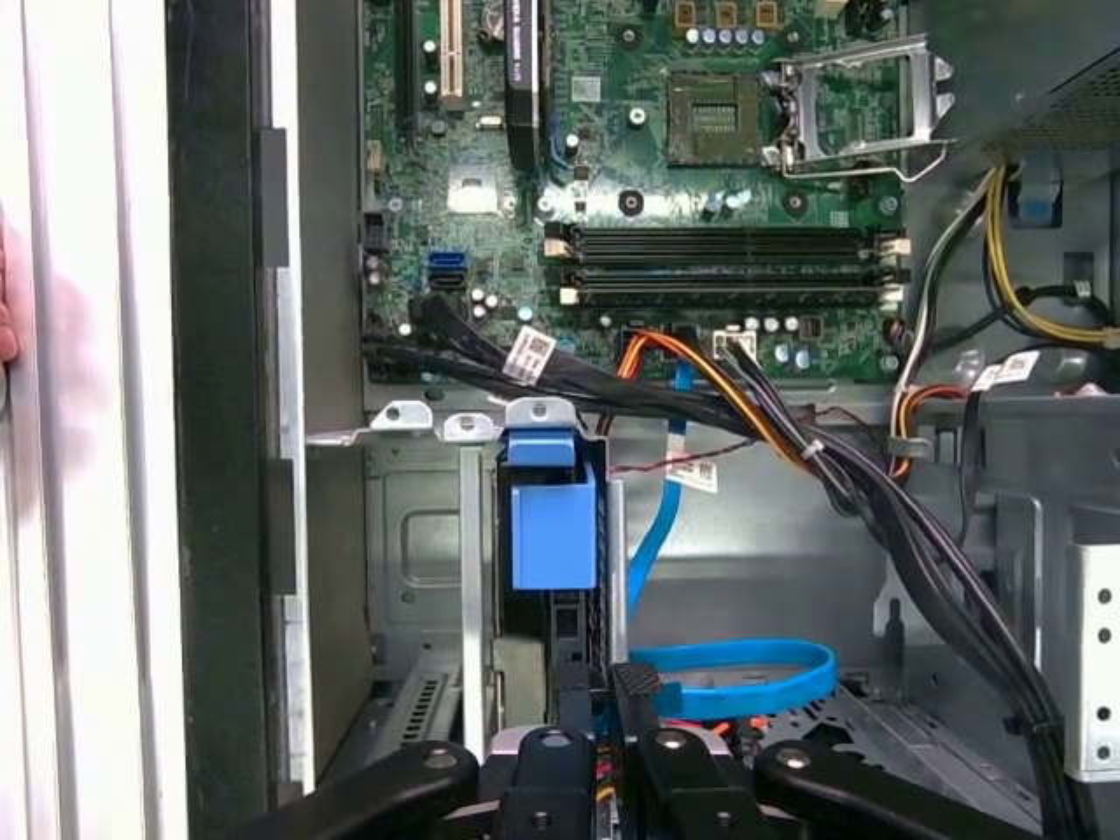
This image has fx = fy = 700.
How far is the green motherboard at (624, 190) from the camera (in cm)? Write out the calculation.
True span ≈ 24.3 cm
Edge pixels: (364, 190), (900, 190)
Span in the image = 900 - 364 = 536 px
Depth = focal length × true span / span in the image = 700 × 24.3 / 536 = 31.7 cm
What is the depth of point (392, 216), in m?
0.308
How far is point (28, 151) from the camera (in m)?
0.323
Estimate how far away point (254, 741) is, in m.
0.156
